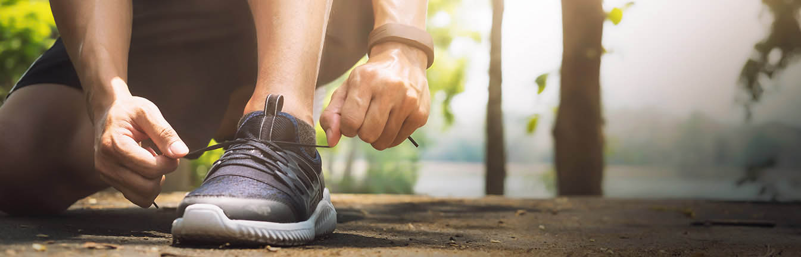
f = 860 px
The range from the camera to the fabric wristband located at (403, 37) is 90.4cm.
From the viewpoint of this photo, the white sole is 75.0cm away.
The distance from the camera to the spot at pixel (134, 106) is 82.2cm.
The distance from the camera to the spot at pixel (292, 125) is 84.0cm.
